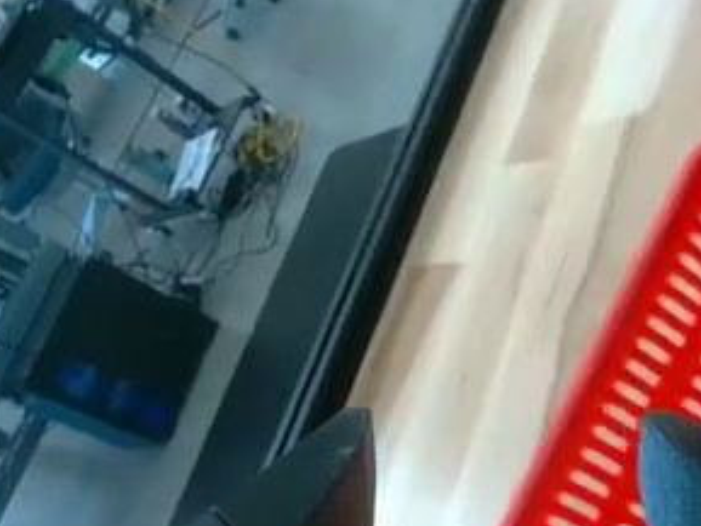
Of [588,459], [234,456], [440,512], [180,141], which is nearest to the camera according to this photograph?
[588,459]

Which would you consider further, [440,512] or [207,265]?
[207,265]

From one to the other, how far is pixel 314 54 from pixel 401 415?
3.096 m

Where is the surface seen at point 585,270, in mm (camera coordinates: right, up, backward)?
(96, -3, -312)

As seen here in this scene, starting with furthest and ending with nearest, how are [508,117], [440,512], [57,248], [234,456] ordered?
[57,248] > [234,456] > [508,117] > [440,512]

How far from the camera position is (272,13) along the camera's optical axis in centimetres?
402.9

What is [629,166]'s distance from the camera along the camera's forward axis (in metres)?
0.323

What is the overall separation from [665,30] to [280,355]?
2.013 meters

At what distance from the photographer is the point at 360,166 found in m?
2.482

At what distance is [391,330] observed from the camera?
397 mm

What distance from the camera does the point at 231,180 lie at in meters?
3.224

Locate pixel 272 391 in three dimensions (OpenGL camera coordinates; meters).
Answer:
(-0.212, -0.360, -2.218)

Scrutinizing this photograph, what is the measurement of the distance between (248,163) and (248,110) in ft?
0.961

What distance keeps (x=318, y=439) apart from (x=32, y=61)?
3.451m

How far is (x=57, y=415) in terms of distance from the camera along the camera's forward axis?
253.6cm

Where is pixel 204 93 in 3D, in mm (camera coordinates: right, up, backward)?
(-648, 766, -3710)

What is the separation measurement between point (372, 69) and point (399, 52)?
13.4cm

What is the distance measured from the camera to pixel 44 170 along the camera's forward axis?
3.576 m

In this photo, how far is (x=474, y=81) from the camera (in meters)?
0.458

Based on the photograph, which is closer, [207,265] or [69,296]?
[69,296]

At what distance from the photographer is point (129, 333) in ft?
8.678

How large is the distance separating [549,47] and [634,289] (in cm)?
23.7

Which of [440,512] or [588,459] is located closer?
[588,459]
